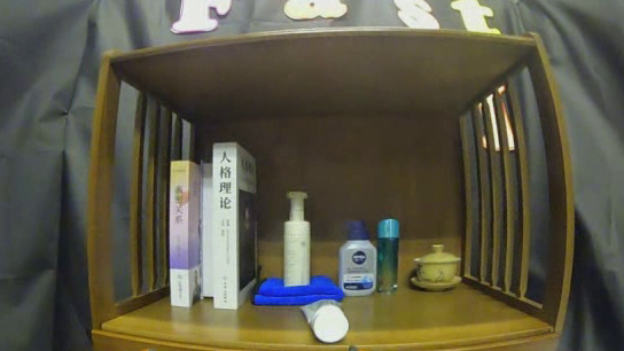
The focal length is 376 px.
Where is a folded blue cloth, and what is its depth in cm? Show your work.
Pixel: (297, 292)
Opposite edges: (255, 292), (341, 290)
Apparent size = √((341 - 255)² + (292 - 290)²) = 86 px
Actual size ≈ 12.8 cm
Distance from the camera = focal length · actual size / apparent size = 376 · 12.8 / 86 = 56.0 cm
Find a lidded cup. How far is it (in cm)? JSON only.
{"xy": [437, 265], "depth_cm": 56.7}
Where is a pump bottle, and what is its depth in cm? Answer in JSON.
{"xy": [297, 239], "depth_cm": 60.7}
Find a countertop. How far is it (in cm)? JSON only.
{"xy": [435, 313], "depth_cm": 43.7}
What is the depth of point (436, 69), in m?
0.449
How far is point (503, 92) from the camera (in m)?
0.446
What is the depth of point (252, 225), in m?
0.635
